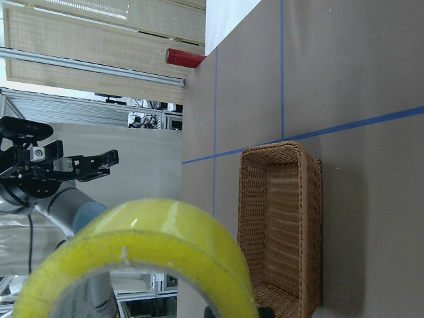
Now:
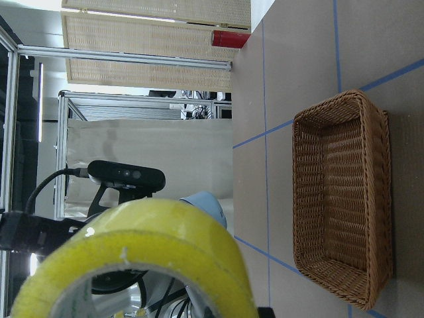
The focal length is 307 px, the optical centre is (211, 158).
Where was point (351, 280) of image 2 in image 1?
[285, 306]
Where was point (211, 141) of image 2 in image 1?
[159, 151]
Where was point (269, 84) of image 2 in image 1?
[220, 110]
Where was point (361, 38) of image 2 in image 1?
[303, 90]
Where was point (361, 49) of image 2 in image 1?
[302, 100]
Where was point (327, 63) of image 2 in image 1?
[273, 105]
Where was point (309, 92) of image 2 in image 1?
[256, 127]
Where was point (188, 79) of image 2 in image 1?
[139, 88]
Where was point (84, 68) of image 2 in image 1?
[26, 66]
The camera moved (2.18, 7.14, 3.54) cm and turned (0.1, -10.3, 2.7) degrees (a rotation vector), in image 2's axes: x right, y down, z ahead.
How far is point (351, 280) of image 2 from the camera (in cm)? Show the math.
Match in image 1: (285, 306)
Lens distortion: small
Corrected for the turn = (285, 306) rotated by (-0.1, 10.3, -2.7) degrees = (354, 311)
Shift in y = 311 − 280 = 31 px
Pixels from centre = 311 − 158 = 153 px
Depth = (focal length × move down − pixels from centre × move ahead) ÷ shift = (307 × 7.14 − 153 × 3.54) ÷ 31 = (2191.98 − 541.62) ÷ 31 = 1650.36 ÷ 31 = 53.2 cm
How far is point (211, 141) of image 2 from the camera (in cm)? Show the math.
Match in image 1: (159, 151)
Lens distortion: small
Corrected for the turn = (159, 151) rotated by (-0.1, 10.3, -2.7) degrees = (214, 153)
Shift in y = 153 − 141 = 12 px
Pixels from centre = 153 − 158 = -5 px
Depth = (focal length × move down − pixels from centre × move ahead) ÷ shift = (307 × 7.14 − (-5) × 3.54) ÷ 12 = (2191.98 − (-17.7)) ÷ 12 = 2209.68 ÷ 12 = 184.1 cm
